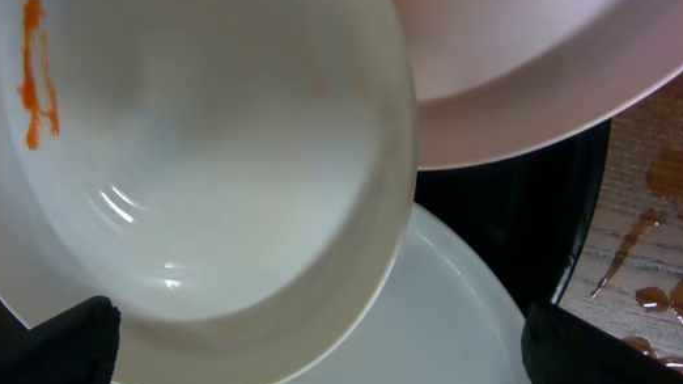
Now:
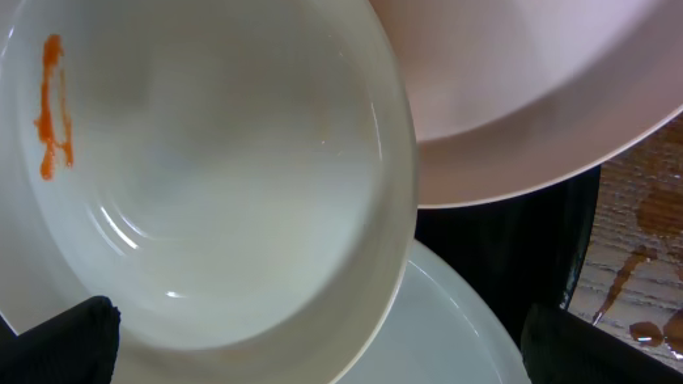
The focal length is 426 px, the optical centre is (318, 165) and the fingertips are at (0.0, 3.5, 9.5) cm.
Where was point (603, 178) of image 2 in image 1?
[612, 139]
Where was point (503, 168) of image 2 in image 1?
[507, 125]
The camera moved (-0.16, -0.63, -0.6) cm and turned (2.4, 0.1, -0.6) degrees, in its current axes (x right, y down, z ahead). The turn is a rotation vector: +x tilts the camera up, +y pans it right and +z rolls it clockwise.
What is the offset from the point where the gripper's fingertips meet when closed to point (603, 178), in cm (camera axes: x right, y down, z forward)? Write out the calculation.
Same point in image 1: (612, 139)
Lens distortion: small
With the camera's turn undone = (612, 139) rotated by (-2.4, -0.1, 0.6) degrees = (611, 160)
Parallax in y = 160 − 178 = -18 px
Pixels from centre = 160 − 165 = -5 px
Depth = (focal length × move down − pixels from centre × move ahead) / parallax = (426 × (-0.63) − (-5) × (-0.6)) / (-18) = (-268.38 − 3) / (-18) = -271.38 / (-18) = 15.1 cm
Right of the camera = (x − centre x) × depth / focal length = (603 − 318) × 15.1 / 426 = 10.1 cm
Down from the camera = (y − centre y) × depth / focal length = (178 − 165) × 15.1 / 426 = 0.5 cm
Offset = (right, down, depth) − fingertips = (10.1, 0.5, 15.1) − (0.0, 3.5, 9.5) = (10.1, -3.0, 5.6) cm
Would the fingertips close on that exact spot? no
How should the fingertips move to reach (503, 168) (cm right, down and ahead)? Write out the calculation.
Same point in image 1: (507, 125)
Lens distortion: small
With the camera's turn undone = (507, 125) rotated by (-2.4, -0.1, 0.6) degrees = (506, 145)
Parallax in y = 145 − 168 = -23 px
Pixels from centre = 145 − 165 = -20 px
Depth = (focal length × move down − pixels from centre × move ahead) / parallax = (426 × (-0.63) − (-20) × (-0.6)) / (-23) = (-268.38 − 12) / (-23) = -280.38 / (-23) = 12.2 cm
Right of the camera = (x − centre x) × depth / focal length = (503 − 318) × 12.2 / 426 = 5.3 cm
Down from the camera = (y − centre y) × depth / focal length = (168 − 165) × 12.2 / 426 = 0.1 cm
Offset = (right, down, depth) − fingertips = (5.3, 0.1, 12.2) − (0.0, 3.5, 9.5) = (5.3, -3.4, 2.7) cm
Would the fingertips close on that exact spot? no
